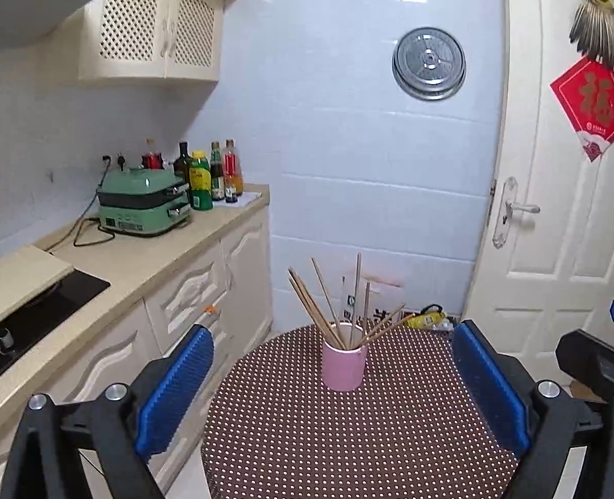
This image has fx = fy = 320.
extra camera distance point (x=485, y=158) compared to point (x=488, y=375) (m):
0.98
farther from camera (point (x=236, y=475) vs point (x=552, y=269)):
point (x=552, y=269)
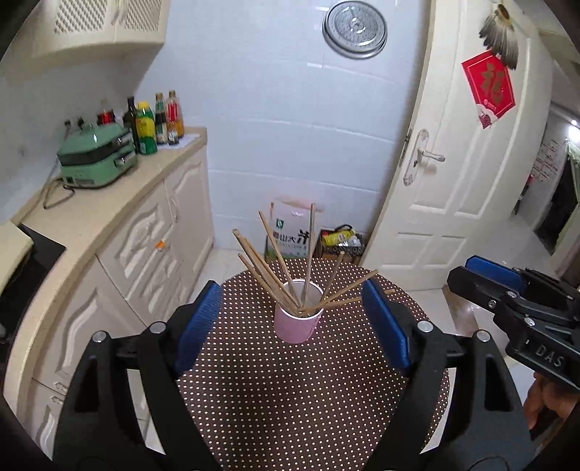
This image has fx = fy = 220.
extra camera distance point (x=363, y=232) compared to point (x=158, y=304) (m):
0.56
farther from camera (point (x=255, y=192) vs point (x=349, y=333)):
point (x=255, y=192)
